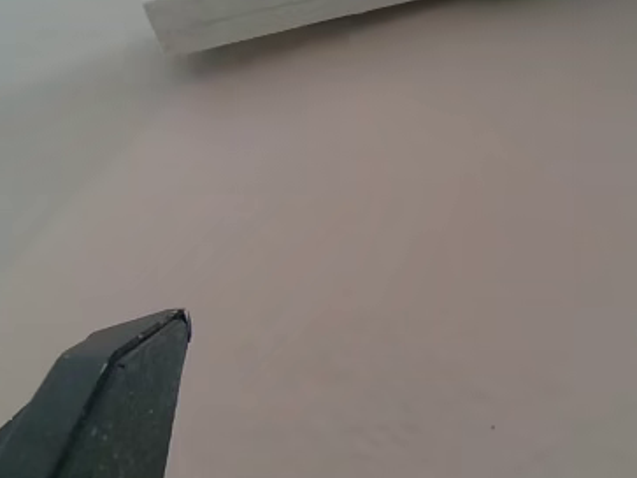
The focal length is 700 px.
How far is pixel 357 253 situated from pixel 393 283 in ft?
0.07

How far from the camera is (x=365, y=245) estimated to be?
0.25 m

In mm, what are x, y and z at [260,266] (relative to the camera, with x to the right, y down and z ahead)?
(-21, 10, 261)

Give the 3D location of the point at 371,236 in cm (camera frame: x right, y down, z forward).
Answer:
(1.9, -0.1, 25.5)

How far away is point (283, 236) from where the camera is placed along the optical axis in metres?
0.27

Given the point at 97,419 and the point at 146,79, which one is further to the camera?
the point at 146,79

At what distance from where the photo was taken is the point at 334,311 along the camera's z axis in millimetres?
237

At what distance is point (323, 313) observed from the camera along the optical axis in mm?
237

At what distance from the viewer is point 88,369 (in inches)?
2.95

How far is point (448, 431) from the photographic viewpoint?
0.20 meters

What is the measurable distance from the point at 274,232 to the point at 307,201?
0.02 m

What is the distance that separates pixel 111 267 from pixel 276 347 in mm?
87

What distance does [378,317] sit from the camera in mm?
230

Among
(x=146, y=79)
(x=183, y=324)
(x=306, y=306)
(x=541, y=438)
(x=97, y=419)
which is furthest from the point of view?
(x=146, y=79)

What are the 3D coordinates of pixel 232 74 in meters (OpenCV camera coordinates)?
(-0.042, -0.080, 0.348)

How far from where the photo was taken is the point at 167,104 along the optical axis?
34.8 cm

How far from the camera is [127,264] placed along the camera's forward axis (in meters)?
0.28

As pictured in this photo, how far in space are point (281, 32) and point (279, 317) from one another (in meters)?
0.18

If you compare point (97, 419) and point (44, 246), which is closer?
point (97, 419)

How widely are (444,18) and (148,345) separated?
11.16 inches

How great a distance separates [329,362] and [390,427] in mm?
32

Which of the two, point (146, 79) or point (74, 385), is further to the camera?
point (146, 79)

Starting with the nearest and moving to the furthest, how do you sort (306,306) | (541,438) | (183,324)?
(183,324) → (541,438) → (306,306)
